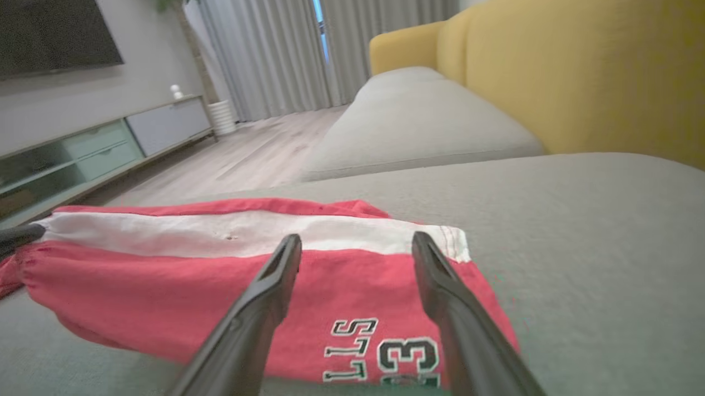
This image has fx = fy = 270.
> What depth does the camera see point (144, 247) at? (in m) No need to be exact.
0.18
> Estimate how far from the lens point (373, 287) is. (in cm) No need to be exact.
17
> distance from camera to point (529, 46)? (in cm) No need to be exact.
68
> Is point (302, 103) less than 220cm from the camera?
no
